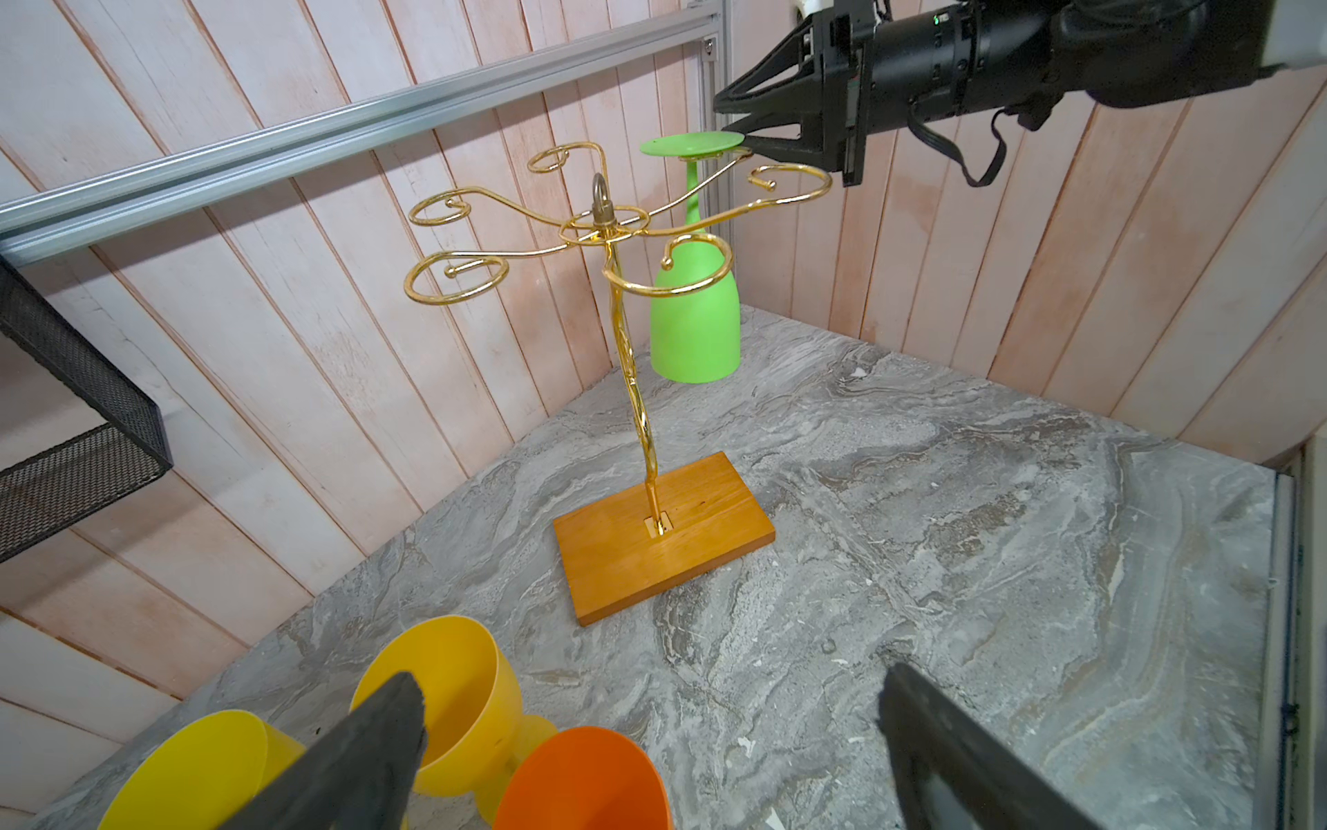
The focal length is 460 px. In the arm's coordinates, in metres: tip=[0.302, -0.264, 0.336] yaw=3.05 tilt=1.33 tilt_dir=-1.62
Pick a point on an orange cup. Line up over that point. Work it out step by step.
Orange cup: pixel (587, 782)
Spot straight below the gripper: below the picture
Gap right in the picture ≈ -0.070 m
Gap up in the picture ≈ 0.040 m
Picture right, in the arm's axes = (cos(yaw), sin(yaw)) = (cos(3.05), sin(3.05)) = (-0.996, 0.091)
Picture up, in the arm's axes = (-sin(yaw), cos(yaw)) = (-0.091, -0.996)
Move = gap right × picture right + gap up × picture up = -0.070 × (-0.996, 0.091) + 0.040 × (-0.091, -0.996) = (0.066, -0.046) m
New position = tip + move = (0.302, -0.264) + (0.066, -0.046) = (0.368, -0.310) m
Length of the move = √(0.066² + (-0.046)²) = 0.080 m
Lined up already (within 0.02 m)? 0.080 ≥ 0.02, so no
